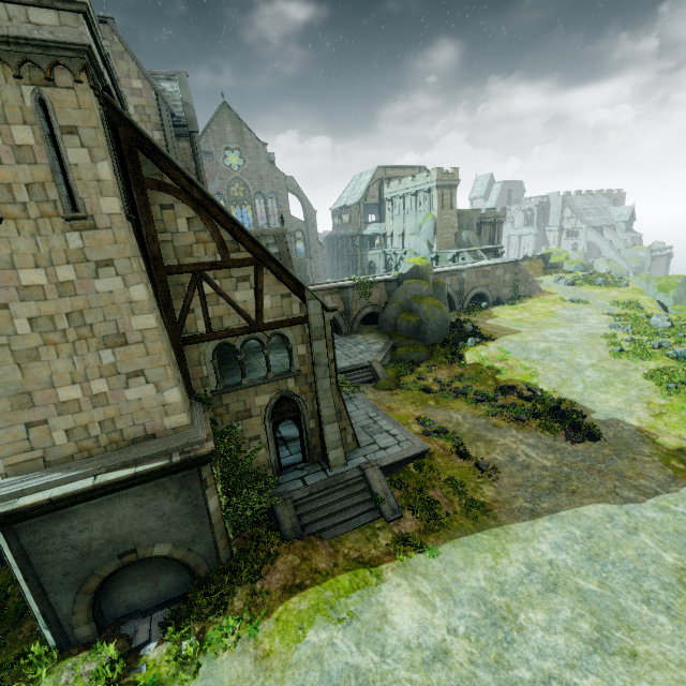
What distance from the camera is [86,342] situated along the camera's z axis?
28.3 feet

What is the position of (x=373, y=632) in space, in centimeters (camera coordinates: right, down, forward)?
(83, 783, 927)

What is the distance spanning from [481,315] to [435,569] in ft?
98.1

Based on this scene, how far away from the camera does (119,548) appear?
9.57 meters

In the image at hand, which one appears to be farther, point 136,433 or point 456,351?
point 456,351

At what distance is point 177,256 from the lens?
11109 millimetres

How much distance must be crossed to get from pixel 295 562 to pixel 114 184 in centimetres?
1223

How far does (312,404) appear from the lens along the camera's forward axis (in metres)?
14.5

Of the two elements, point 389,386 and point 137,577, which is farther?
point 389,386

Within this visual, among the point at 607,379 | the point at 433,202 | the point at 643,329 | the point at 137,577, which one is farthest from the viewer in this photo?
the point at 433,202

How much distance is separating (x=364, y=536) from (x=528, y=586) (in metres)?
5.34

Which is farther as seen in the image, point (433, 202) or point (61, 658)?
point (433, 202)

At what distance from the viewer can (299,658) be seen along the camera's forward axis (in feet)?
29.0

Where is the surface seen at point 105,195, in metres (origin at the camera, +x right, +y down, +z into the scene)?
(-5.70, -3.54, 8.23)

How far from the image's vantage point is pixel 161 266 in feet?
35.5

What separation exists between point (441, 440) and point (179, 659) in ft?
43.5

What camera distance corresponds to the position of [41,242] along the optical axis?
7.95 metres

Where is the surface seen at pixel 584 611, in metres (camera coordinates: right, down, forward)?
(6.82, 7.57, 9.67)

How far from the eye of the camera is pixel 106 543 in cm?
939

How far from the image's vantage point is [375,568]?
1134cm

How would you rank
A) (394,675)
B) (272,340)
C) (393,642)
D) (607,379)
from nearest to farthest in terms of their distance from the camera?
(394,675) → (393,642) → (272,340) → (607,379)

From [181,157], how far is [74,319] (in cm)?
2187

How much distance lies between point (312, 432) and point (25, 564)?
30.5ft
